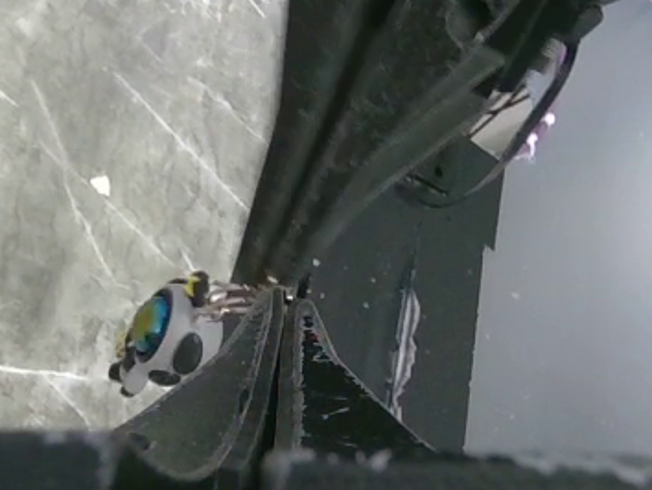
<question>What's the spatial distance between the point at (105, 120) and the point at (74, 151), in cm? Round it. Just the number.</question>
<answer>2</answer>
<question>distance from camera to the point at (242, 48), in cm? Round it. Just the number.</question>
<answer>39</answer>
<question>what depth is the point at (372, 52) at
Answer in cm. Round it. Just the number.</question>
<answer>14</answer>
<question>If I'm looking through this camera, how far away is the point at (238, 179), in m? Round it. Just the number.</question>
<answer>0.37</answer>
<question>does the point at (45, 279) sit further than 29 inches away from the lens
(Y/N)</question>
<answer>N</answer>
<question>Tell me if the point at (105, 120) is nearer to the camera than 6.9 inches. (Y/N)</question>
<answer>N</answer>
